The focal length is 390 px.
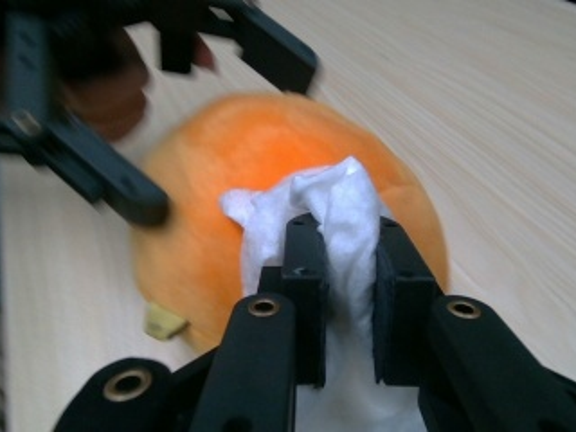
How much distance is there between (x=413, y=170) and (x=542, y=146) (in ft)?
0.324

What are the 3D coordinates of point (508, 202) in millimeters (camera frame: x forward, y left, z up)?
(240, -139, 8)

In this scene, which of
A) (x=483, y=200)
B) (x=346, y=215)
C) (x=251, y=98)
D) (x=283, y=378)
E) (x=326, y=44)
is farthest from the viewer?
(x=326, y=44)

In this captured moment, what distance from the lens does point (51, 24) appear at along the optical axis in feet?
0.482

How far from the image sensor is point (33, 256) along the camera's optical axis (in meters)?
0.238

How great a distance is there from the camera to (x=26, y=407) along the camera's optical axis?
0.588 feet

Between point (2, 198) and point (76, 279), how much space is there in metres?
0.103

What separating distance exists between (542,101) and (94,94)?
324mm

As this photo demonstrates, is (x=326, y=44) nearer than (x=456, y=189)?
No

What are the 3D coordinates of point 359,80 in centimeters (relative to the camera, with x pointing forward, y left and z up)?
(34.8, -6.4, 12.2)

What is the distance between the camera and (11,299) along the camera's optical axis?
0.718 ft

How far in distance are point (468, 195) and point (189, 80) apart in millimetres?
265

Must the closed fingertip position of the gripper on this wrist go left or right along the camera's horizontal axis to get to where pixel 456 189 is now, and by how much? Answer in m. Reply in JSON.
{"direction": "right", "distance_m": 0.097}

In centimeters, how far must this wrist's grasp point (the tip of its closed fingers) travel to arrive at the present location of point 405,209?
2.7

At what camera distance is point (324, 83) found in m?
0.347

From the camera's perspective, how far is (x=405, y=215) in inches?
4.74

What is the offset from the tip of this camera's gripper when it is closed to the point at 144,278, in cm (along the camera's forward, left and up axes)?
(0.8, 5.6, -1.2)

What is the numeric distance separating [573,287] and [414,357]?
17.8 cm

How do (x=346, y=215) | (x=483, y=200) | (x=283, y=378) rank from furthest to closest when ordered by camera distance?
(x=483, y=200) → (x=346, y=215) → (x=283, y=378)

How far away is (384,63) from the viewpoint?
365 millimetres

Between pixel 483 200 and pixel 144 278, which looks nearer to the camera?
pixel 144 278

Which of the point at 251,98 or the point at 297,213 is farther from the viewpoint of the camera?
the point at 251,98

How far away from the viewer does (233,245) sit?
10.0 centimetres

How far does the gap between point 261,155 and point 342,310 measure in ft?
0.189

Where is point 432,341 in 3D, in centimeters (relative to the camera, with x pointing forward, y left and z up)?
(6.4, -2.4, -2.1)

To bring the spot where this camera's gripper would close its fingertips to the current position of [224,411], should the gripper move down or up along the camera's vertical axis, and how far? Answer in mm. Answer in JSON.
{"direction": "down", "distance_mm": 16}

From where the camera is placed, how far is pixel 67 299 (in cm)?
21.6
